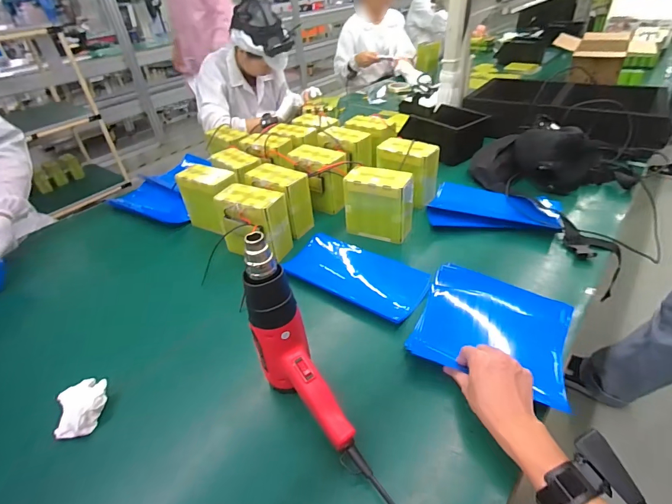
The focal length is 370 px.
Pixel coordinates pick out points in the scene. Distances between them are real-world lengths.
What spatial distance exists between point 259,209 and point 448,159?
2.056 feet

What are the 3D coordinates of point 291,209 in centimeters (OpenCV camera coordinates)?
(-10.1, -9.6, 83.8)

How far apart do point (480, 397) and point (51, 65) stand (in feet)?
8.813

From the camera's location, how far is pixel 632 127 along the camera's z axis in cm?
100.4

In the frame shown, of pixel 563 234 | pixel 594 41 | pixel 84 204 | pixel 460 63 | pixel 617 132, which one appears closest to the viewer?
pixel 563 234

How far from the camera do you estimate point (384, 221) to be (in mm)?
807

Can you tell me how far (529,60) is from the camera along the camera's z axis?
2059 mm

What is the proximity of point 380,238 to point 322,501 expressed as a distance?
0.525m

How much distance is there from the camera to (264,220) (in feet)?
2.484

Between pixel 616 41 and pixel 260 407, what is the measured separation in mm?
2040

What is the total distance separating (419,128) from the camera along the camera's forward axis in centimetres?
113.5

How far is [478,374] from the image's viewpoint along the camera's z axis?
47.8cm

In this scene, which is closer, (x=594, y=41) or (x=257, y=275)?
(x=257, y=275)

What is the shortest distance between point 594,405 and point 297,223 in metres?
1.181

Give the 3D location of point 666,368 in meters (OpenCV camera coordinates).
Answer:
(0.890, 0.313, 0.999)

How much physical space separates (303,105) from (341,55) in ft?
2.263

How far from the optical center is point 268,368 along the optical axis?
525mm

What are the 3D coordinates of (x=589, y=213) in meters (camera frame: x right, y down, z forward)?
(0.621, -0.094, 0.909)

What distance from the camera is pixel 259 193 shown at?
2.591 feet

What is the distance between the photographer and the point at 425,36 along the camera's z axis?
235.3cm

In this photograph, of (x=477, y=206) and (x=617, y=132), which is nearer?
(x=477, y=206)

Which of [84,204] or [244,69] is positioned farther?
[84,204]

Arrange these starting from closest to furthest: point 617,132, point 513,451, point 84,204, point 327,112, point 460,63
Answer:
1. point 513,451
2. point 617,132
3. point 460,63
4. point 327,112
5. point 84,204
